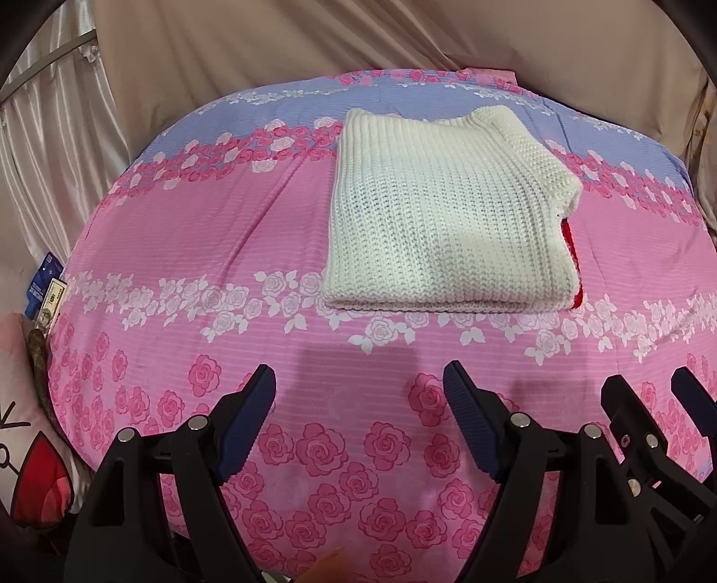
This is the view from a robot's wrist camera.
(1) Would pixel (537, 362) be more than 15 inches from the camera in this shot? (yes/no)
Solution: No.
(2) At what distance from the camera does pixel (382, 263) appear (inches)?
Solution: 8
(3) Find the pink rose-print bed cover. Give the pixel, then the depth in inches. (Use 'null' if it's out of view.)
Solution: (188, 233), 12 inches
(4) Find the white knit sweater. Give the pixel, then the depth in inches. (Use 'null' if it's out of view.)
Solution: (448, 215), 8 inches
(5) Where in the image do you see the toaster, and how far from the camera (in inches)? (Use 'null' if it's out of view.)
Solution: null
